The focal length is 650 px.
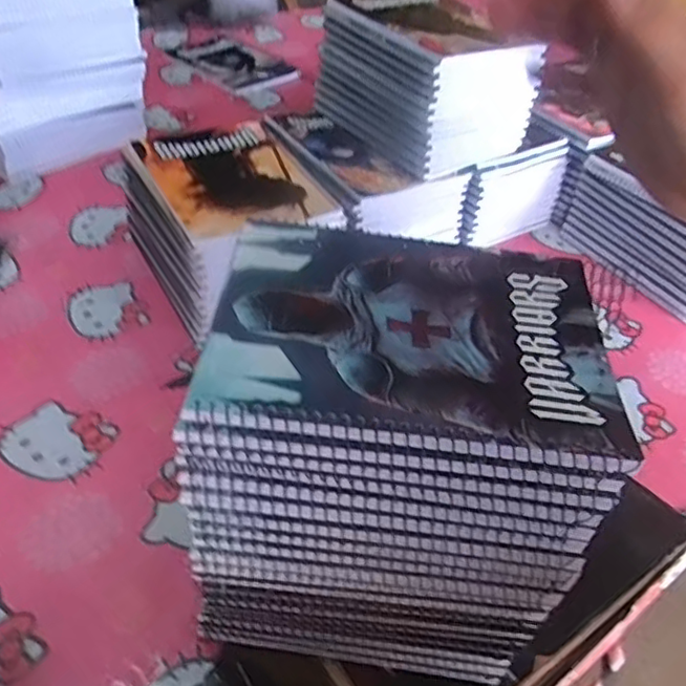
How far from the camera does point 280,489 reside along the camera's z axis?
307mm

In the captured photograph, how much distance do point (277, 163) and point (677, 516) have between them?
1.627 ft

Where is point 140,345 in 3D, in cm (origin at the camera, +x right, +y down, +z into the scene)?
(-19.6, 0.3, 63.0)

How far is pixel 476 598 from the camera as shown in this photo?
0.35 metres

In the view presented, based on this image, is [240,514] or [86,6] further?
[86,6]

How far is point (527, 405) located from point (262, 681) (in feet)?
0.86

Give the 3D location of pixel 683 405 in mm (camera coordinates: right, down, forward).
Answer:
(337, 62, 646)

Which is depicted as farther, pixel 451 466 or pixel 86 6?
pixel 86 6

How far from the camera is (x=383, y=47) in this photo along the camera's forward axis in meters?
0.68

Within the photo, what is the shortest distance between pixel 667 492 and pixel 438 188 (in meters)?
0.37

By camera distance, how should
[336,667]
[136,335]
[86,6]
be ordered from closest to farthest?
1. [336,667]
2. [136,335]
3. [86,6]

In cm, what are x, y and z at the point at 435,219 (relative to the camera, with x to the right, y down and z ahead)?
(10.5, -13.9, 73.8)

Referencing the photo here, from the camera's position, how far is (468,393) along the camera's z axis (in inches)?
11.72

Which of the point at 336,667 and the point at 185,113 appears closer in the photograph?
the point at 336,667

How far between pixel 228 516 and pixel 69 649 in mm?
196

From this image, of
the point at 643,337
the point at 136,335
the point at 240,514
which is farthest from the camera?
the point at 643,337

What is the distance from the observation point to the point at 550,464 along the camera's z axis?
277 millimetres

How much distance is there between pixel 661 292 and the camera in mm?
757

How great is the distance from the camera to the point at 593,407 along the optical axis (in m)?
0.30

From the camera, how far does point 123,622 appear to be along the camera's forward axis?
0.44 meters

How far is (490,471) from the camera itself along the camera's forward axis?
28.3 centimetres

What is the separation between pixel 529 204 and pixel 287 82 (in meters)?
0.52

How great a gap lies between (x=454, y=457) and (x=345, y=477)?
51 millimetres
